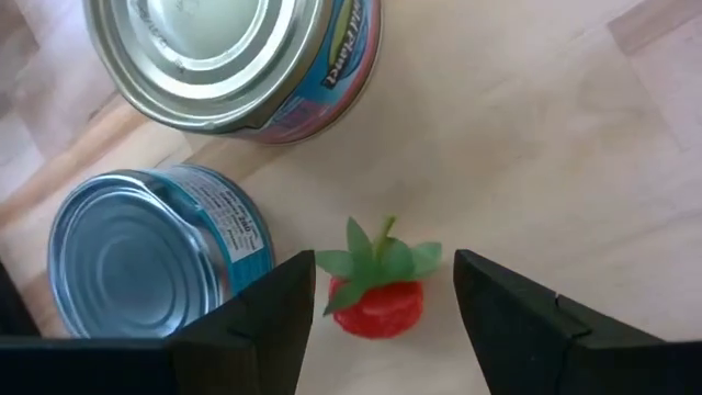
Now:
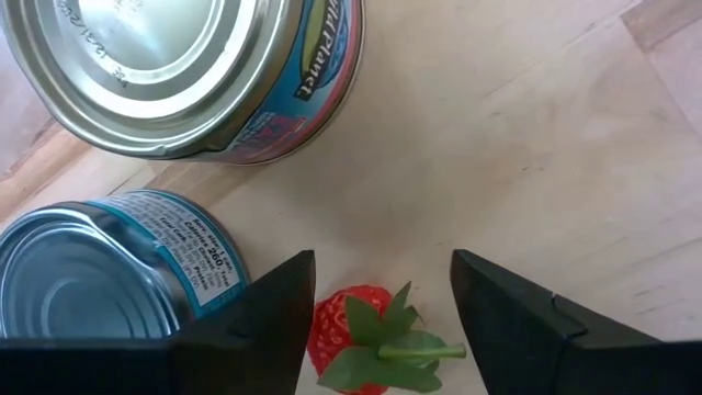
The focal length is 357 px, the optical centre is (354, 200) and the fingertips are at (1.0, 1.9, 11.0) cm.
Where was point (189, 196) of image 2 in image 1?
[223, 172]
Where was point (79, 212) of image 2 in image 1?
[134, 178]
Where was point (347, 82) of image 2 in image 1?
[365, 75]
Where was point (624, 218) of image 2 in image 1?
[605, 202]
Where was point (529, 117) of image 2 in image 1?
[523, 111]
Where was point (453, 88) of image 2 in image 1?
[457, 83]
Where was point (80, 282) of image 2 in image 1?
[132, 239]
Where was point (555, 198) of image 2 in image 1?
[544, 182]
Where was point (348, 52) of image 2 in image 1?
[367, 48]
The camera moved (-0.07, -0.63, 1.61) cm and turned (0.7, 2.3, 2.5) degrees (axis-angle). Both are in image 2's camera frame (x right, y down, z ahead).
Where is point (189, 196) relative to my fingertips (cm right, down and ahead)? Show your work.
Match in image 1: (223, 172)
Lens distortion: small
Corrected for the turn = (223, 172) rotated by (-0.7, -2.3, -2.5) degrees = (206, 182)
Shift in x = 206 − 189 = 17 px
Pixels from centre = 206 − 354 = -148 px
Depth = (focal length × move right − pixels from centre × move ahead) / shift = (357 × (-0.07) − (-148) × 1.61) / 17 = (-24.99 − (-238.28)) / 17 = 213.29 / 17 = 12.5 cm
Right of the camera = (x − centre x) × depth / focal length = (189 − 354) × 12.5 / 357 = -5.8 cm
Down from the camera = (y − centre y) × depth / focal length = (196 − 200) × 12.5 / 357 = -0.1 cm
From the fingertips = (right, down, depth) − fingertips = (-5.8, -0.1, 12.5) − (1.0, 1.9, 11.0) = (-6.8, -2.0, 1.5) cm
Would the fingertips close on that exact spot? no
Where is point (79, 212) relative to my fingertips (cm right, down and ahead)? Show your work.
Match in image 1: (134, 178)
Lens distortion: small
Corrected for the turn = (134, 178) rotated by (-0.7, -2.3, -2.5) degrees = (113, 192)
Shift in x = 113 − 79 = 34 px
Pixels from centre = 113 − 354 = -241 px
Depth = (focal length × move right − pixels from centre × move ahead) / shift = (357 × (-0.07) − (-241) × 1.61) / 34 = (-24.99 − (-388.01)) / 34 = 363.02 / 34 = 10.7 cm
Right of the camera ≈ -8.4 cm
Down from the camera ≈ 0.3 cm
From the fingertips = (right, down, depth) − fingertips = (-8.4, 0.3, 10.7) − (1.0, 1.9, 11.0) = (-9.4, -1.6, -0.3) cm
Would the fingertips close on that exact spot? no
